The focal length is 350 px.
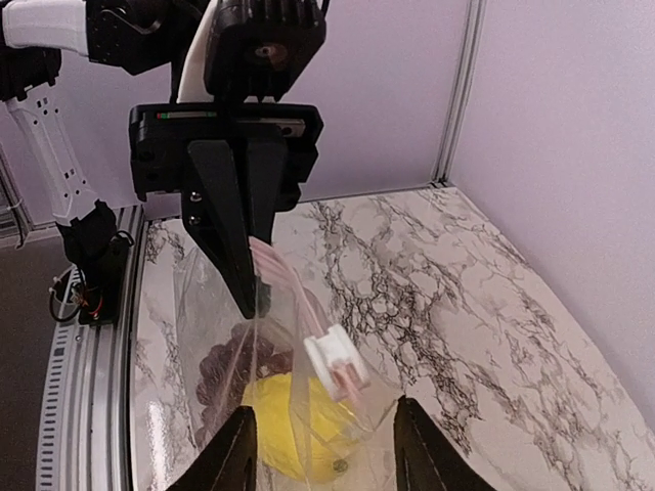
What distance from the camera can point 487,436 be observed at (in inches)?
14.25

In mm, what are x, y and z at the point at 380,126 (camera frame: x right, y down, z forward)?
(136, -258, 747)

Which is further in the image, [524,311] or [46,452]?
[524,311]

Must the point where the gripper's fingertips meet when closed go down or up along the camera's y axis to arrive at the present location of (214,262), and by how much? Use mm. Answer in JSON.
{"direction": "up", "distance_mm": 42}

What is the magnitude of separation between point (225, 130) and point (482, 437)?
1.431 feet

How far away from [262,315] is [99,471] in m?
0.36

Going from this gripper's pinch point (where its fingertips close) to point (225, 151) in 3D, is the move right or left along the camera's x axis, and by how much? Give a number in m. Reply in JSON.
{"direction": "left", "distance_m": 0.043}

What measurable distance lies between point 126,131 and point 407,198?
23.90 inches

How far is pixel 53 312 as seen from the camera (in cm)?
46.4

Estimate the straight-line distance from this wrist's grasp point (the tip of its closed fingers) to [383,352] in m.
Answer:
0.39

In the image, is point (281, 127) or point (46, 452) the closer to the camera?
point (281, 127)

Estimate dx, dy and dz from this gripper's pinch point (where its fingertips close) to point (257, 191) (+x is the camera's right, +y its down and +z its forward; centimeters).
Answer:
(-2.9, -7.5, 6.3)

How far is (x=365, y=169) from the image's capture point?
0.81 m

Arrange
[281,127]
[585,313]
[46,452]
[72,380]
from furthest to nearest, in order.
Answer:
[585,313]
[72,380]
[46,452]
[281,127]

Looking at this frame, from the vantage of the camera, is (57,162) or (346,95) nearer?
(57,162)

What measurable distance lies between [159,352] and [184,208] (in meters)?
0.34

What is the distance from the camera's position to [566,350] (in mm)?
455

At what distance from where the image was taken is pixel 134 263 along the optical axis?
567 millimetres

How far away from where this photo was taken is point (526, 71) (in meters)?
0.55

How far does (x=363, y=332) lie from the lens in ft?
1.60

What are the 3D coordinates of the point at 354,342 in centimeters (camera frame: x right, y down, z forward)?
(5.0, 13.8, 47.6)

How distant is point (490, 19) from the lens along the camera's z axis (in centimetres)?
59.5

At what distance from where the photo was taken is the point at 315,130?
191 mm

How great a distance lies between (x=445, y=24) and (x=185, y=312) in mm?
762

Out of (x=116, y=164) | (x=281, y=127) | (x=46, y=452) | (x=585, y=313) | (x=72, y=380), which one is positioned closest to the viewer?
(x=281, y=127)

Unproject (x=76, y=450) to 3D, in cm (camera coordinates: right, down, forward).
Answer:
(-29.8, 25.5, 31.0)

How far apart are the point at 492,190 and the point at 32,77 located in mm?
844
